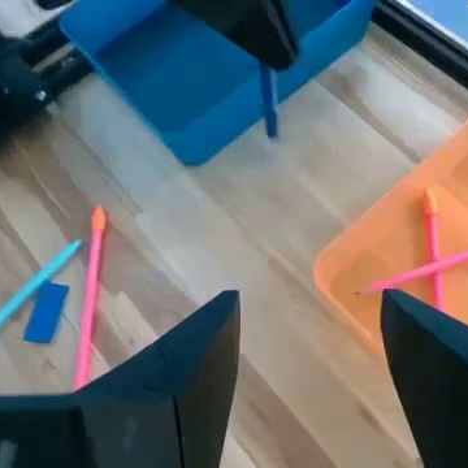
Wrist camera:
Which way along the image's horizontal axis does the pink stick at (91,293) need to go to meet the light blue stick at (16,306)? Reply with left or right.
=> left
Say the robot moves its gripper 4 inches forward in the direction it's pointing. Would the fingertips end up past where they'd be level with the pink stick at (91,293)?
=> no
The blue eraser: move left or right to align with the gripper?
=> right
